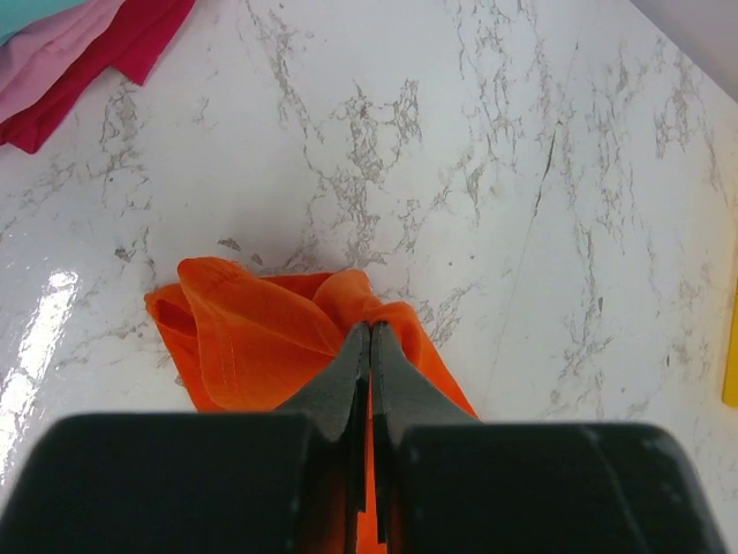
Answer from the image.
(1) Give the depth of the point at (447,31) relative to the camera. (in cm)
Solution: 37.1 centimetres
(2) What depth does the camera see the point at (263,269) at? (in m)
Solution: 0.304 metres
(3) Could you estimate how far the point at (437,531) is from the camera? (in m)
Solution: 0.029 metres
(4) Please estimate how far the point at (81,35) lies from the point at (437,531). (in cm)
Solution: 27.6 centimetres
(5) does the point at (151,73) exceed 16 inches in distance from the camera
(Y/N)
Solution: N
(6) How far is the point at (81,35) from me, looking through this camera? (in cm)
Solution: 21.9 centimetres
